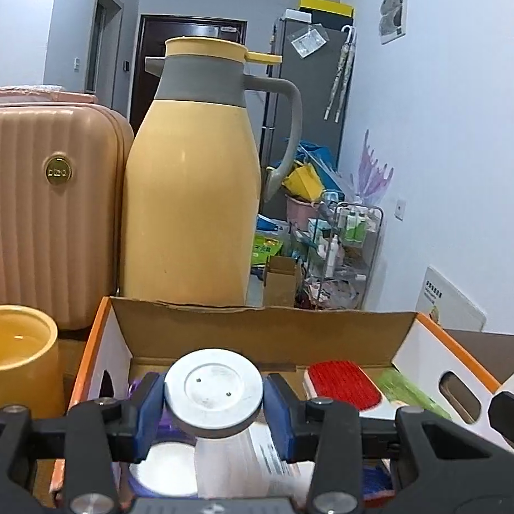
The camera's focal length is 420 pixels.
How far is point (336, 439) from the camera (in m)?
0.086
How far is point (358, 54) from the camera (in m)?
2.410
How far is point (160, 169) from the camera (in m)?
0.369
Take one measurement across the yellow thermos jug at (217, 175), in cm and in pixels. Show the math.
Actual span ≈ 15.4 cm
Endpoints: (128, 157), (279, 188)
Span in pixels = √((279 - 128)² + (188 - 157)²) = 154 px
